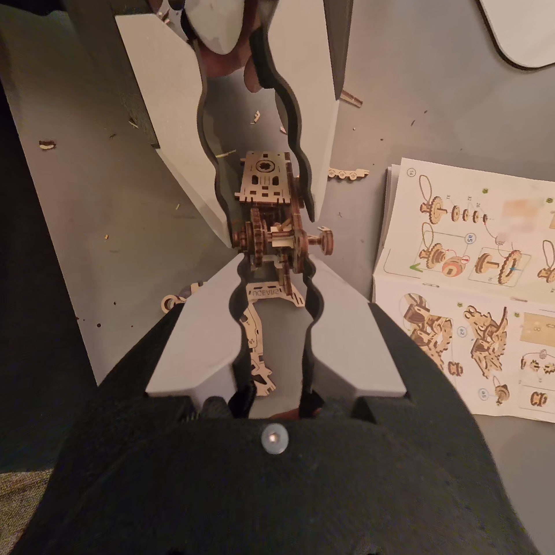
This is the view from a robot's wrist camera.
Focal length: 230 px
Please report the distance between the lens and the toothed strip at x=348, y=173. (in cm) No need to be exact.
18 centimetres.

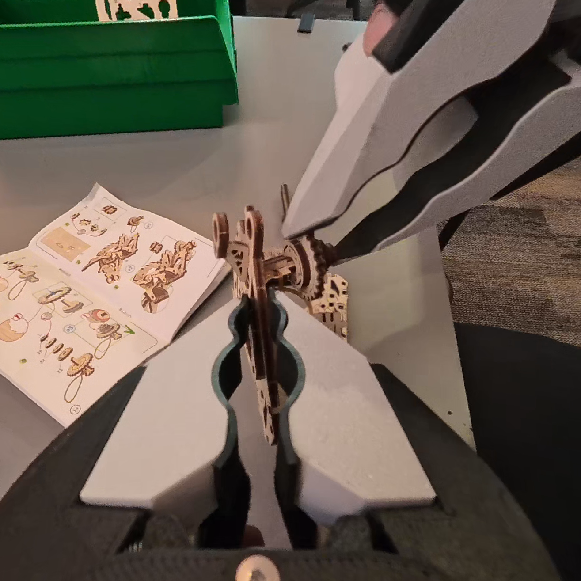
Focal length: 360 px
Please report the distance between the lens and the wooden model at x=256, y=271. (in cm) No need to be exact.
14 centimetres.

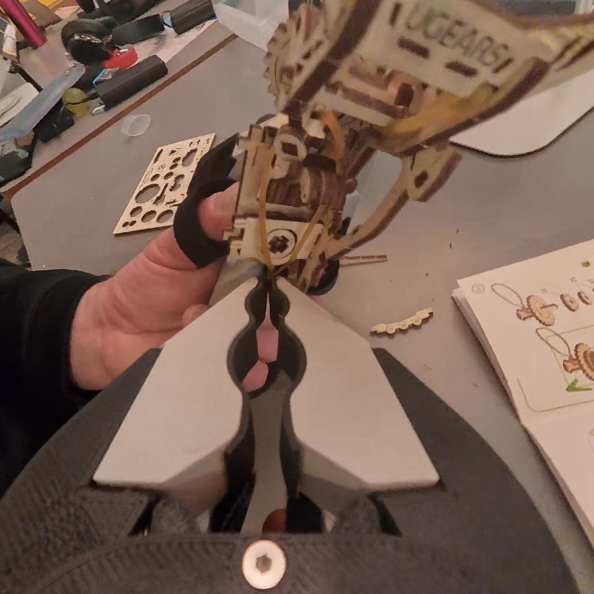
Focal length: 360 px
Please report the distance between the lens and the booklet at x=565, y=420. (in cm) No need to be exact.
19 centimetres.

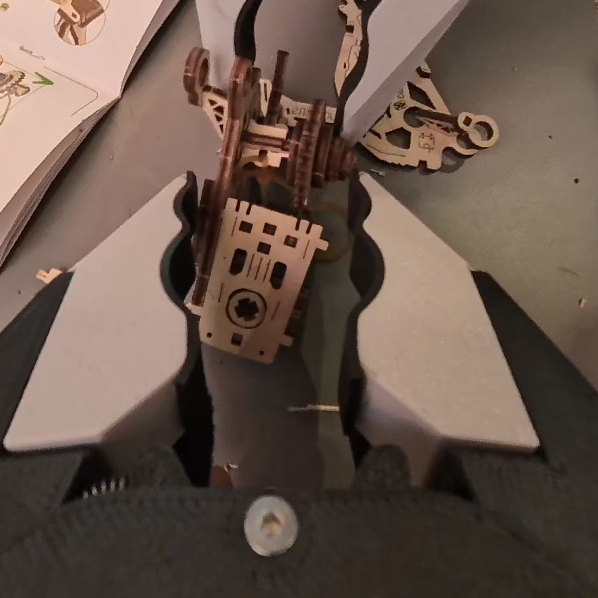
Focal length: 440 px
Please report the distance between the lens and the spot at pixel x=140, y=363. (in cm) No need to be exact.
7 centimetres.

